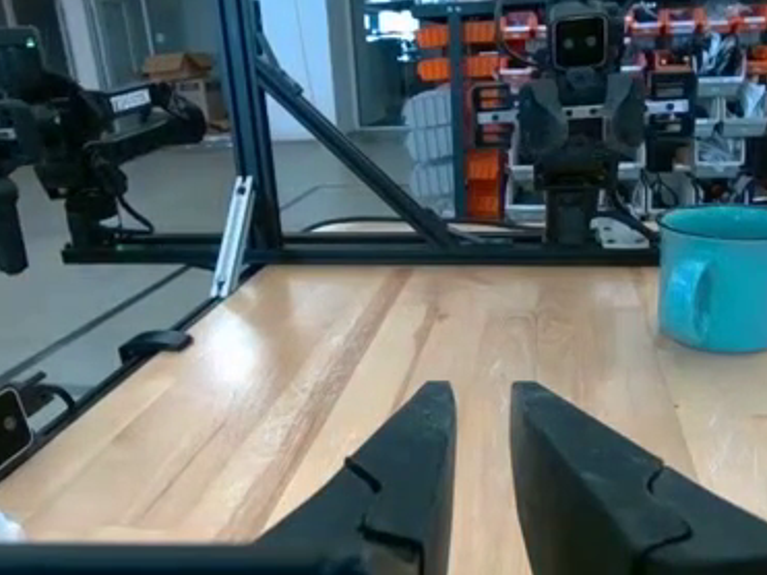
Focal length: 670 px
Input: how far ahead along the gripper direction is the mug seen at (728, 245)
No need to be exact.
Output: 14 in
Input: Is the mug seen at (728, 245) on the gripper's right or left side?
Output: Right
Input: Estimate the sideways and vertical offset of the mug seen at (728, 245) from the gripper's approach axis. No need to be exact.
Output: 9 in right, 3 in down
